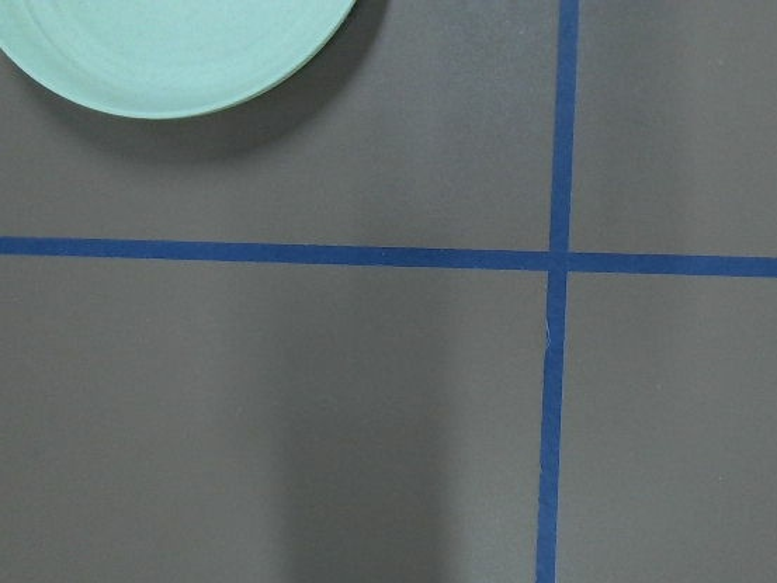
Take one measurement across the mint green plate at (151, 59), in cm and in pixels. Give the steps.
Real size ≈ 15.6 cm
Edge pixels: (13, 59), (308, 59)
Size in pixels = 308 - 13 = 295 px
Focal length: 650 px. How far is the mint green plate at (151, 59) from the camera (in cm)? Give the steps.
Depth = focal length · real size / size in pixels = 650 · 15.6 / 295 = 34.4 cm
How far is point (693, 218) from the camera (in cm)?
33.8
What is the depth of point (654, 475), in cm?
34.1
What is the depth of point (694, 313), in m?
0.338
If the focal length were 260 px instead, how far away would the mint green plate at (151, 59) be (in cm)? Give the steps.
Depth = focal length · real size / size in pixels = 260 · 15.6 / 295 = 13.7 cm
